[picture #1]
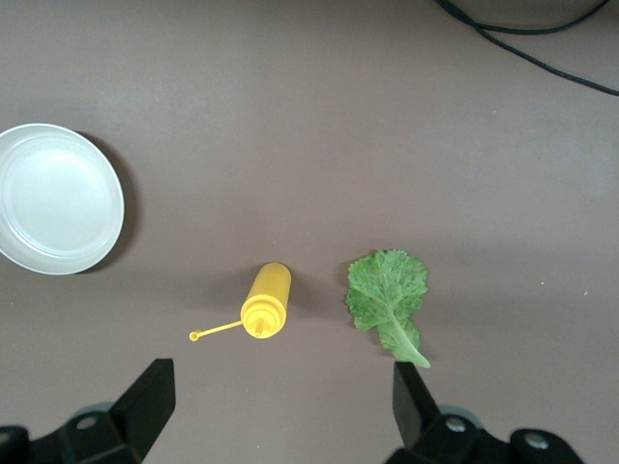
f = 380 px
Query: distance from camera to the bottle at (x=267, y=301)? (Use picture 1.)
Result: 381 mm
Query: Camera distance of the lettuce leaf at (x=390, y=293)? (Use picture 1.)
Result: 503 mm
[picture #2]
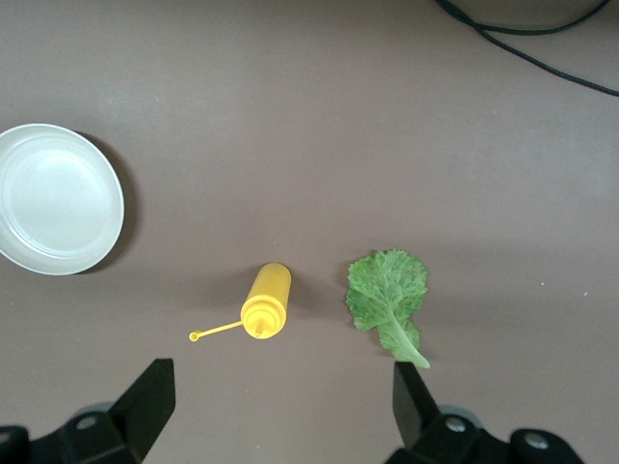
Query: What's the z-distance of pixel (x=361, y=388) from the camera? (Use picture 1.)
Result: 550 mm
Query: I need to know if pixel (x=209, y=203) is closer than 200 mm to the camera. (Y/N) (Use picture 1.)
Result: N
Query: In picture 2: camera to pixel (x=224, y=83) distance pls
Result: 481 mm
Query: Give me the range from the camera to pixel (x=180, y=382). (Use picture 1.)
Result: 555 mm
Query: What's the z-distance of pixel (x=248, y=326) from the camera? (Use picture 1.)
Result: 375 mm
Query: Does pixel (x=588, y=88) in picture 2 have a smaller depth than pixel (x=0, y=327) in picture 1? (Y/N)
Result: Y
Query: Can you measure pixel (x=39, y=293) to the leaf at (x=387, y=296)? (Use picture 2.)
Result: 497 mm
